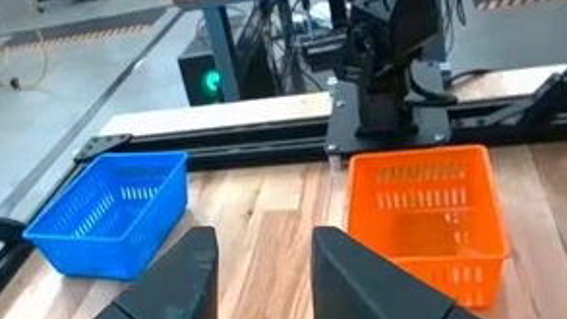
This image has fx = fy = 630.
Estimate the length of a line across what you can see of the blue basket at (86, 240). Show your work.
Real size ≈ 16.8 cm
Edges: (61, 271), (180, 152)
Size in pixels = √((180 − 61)² + (271 − 152)²) = 168 px
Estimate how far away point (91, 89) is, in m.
3.717
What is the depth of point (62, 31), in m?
5.043
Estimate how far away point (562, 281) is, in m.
0.453
